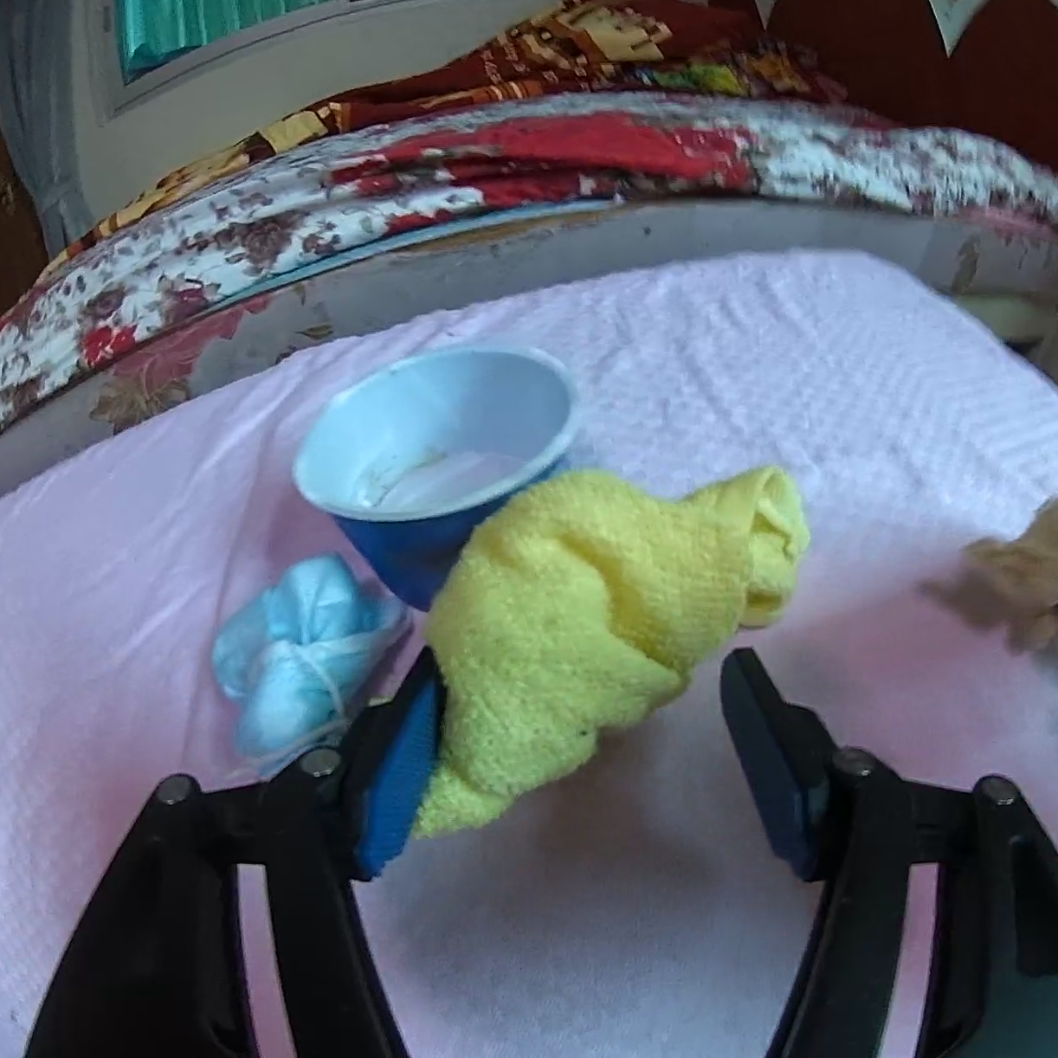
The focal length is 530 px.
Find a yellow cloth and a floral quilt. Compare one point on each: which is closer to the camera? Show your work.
Yellow cloth: pixel (599, 617), depth ~ 9.9 cm
Floral quilt: pixel (512, 176), depth ~ 30.8 cm
Compare the depths: 9.9 < 30.8
Closer to the camera: yellow cloth
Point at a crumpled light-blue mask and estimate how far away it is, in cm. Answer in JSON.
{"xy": [296, 652], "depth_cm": 11.7}
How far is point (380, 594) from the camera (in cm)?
16.0
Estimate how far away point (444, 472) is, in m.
0.198
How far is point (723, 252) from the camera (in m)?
0.370
